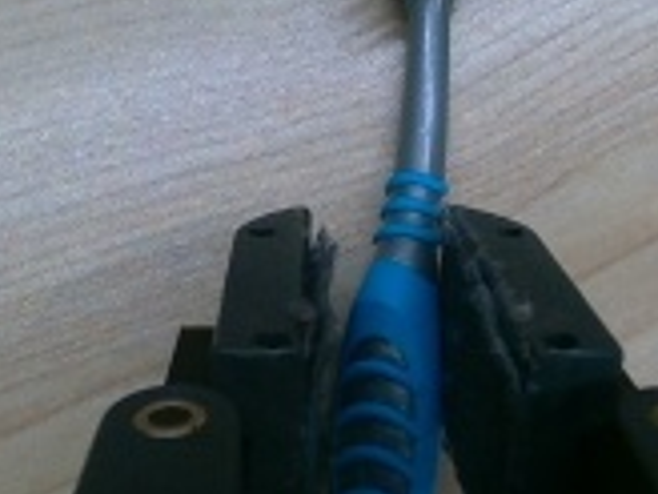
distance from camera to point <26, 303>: 0.112 metres
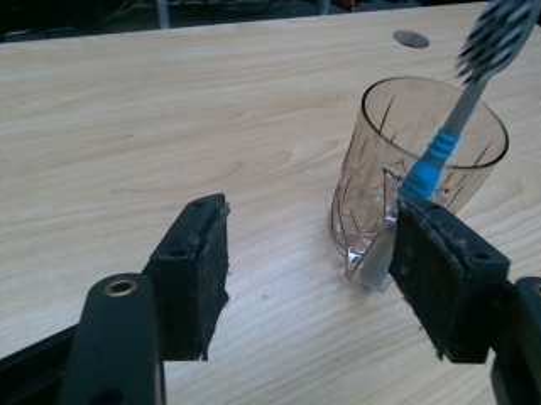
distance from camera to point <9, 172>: 0.266 metres
